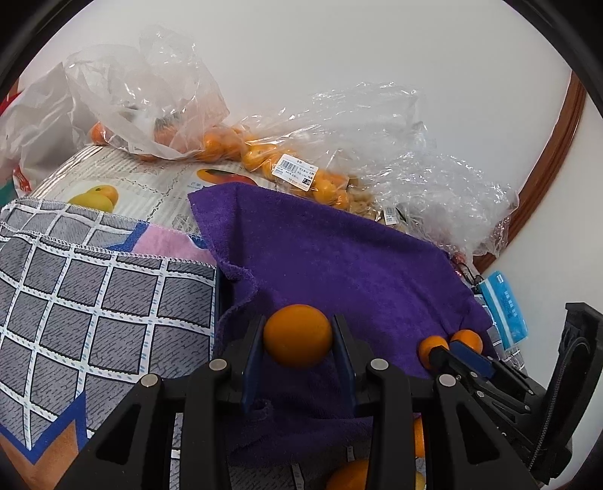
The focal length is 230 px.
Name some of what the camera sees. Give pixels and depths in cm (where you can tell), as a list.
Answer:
- purple towel [339, 256]: 24.4 cm
- smooth orange [297, 334]: 10.0 cm
- grey checked cloth [94, 301]

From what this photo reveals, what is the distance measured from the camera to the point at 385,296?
9.19 inches

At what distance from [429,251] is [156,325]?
350 mm

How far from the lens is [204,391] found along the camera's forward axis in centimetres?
6.2

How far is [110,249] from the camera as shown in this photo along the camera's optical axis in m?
0.13

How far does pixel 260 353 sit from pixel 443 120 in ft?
1.62

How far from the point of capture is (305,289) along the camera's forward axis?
0.19 m

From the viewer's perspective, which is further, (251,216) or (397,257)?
(397,257)

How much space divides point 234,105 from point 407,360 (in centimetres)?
41.5

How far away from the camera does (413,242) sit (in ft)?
0.98

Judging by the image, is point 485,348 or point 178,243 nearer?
point 178,243

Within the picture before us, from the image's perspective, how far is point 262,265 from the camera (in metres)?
0.19

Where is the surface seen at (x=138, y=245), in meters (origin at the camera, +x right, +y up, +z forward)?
(-0.124, 0.013, 0.149)

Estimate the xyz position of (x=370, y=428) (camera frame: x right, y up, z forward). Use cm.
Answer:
(3.9, -9.0, 9.7)

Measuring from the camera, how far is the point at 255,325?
10.4 centimetres

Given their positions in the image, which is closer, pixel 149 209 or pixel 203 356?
pixel 203 356

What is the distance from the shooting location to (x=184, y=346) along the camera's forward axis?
0.390 ft

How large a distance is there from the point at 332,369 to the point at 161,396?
0.12 m
